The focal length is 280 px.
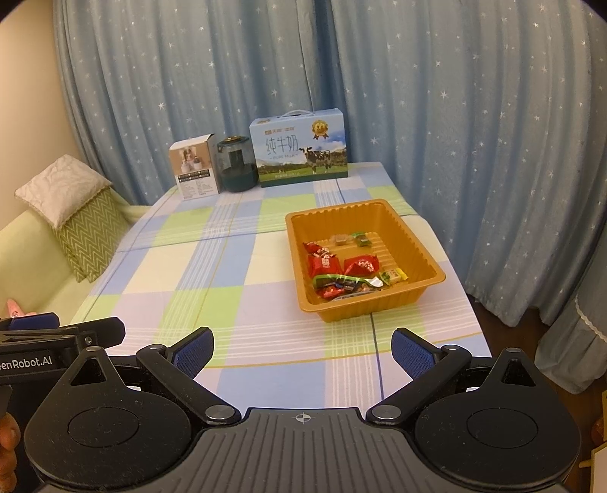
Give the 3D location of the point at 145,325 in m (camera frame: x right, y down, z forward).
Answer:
(-0.293, 0.117, 0.466)

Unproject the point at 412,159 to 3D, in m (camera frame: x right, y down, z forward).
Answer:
(0.400, -0.374, 0.929)

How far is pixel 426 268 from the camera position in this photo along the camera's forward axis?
411 millimetres

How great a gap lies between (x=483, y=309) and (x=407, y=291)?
1215mm

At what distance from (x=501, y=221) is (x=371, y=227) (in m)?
0.817

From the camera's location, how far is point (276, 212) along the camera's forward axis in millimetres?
722

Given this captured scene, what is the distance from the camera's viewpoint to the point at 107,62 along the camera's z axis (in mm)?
930

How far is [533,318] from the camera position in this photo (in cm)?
113.7

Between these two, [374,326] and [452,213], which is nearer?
[374,326]

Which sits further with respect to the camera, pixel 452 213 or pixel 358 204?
pixel 452 213

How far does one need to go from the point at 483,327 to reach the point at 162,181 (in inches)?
73.03

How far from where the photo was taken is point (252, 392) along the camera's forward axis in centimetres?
35.0

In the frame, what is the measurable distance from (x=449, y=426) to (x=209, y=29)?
126.3 cm

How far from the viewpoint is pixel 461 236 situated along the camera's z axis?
1.077m

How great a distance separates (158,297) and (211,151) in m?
0.510

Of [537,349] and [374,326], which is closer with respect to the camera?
[374,326]

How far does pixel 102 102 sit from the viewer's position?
43.68 inches

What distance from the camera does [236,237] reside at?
2.156 feet

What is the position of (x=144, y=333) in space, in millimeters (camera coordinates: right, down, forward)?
(-285, 129, 448)

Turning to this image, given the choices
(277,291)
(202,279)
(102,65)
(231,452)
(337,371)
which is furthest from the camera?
(102,65)

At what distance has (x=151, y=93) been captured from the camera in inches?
39.83

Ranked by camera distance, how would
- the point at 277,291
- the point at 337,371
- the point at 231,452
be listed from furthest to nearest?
1. the point at 277,291
2. the point at 337,371
3. the point at 231,452

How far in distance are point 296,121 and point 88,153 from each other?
144.6 centimetres
